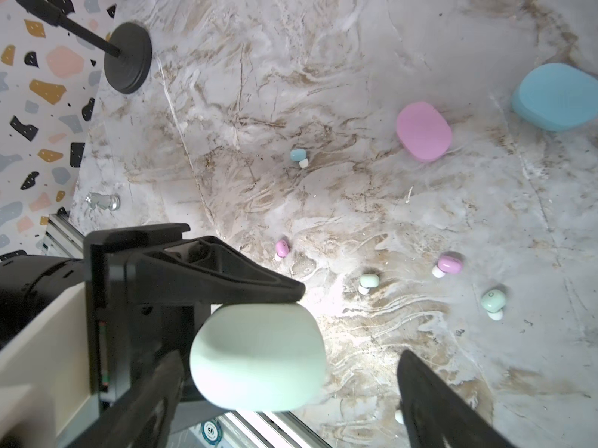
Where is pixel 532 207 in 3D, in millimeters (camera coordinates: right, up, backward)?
(223, 15, -248)

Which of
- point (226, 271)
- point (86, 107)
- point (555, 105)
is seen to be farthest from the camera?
point (86, 107)

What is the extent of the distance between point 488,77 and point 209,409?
13.83 inches

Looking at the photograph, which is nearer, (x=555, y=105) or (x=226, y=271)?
(x=226, y=271)

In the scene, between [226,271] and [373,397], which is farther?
[373,397]

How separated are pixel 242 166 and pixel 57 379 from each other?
1.001 ft

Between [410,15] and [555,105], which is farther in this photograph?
[410,15]

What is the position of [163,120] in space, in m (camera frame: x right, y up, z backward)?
(-0.236, 0.169, -0.426)

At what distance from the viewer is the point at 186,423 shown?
118 mm

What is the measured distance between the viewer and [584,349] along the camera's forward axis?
0.236 m

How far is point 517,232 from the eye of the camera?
25.2cm

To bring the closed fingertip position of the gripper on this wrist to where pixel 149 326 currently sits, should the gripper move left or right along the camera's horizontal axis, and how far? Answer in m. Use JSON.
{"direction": "left", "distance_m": 0.071}

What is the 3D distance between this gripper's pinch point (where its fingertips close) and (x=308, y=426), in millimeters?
313

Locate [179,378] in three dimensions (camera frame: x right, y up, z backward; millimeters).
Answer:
(-45, -54, -93)

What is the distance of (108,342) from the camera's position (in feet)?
0.377

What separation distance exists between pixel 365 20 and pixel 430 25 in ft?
0.241

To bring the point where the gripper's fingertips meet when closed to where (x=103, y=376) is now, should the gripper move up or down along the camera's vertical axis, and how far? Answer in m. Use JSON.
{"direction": "down", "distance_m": 0.020}

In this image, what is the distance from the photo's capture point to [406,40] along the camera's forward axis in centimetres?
28.6

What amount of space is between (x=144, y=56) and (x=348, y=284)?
49.4cm

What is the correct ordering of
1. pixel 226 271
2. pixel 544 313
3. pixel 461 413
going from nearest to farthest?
1. pixel 461 413
2. pixel 226 271
3. pixel 544 313

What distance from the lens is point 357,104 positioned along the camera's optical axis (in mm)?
306

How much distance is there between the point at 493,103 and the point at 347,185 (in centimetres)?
16.2

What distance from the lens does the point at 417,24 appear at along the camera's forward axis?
0.281 meters

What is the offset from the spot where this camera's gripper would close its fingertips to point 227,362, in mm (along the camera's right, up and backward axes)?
(-26, -6, -12)

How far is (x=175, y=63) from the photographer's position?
0.414 metres

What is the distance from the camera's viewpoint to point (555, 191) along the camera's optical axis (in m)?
0.242

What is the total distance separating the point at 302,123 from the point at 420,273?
224mm
